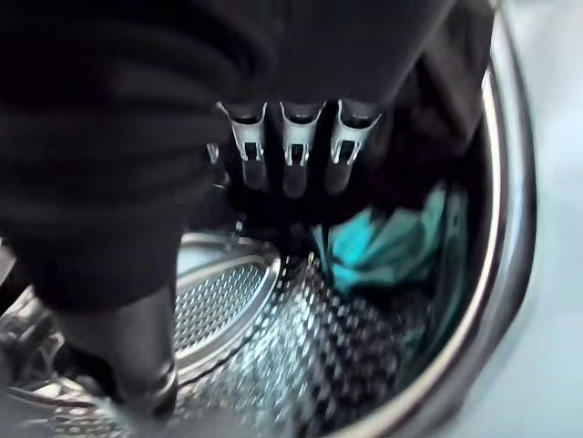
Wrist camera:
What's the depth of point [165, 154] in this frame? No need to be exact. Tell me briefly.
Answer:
Roughly 6 centimeters.
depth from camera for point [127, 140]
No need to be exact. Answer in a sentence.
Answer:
The camera is 6 centimeters from point [127, 140].
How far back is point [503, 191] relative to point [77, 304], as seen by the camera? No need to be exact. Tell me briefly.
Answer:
8 centimeters.
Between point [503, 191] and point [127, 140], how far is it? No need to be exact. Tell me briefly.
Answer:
Around 18 centimeters, point to point.
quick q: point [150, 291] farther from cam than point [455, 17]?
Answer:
nope
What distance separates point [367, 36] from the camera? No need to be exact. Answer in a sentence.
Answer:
It's roughly 7 centimeters from the lens.
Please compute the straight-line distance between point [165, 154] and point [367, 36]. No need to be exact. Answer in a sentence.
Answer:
They're about 6 centimeters apart.
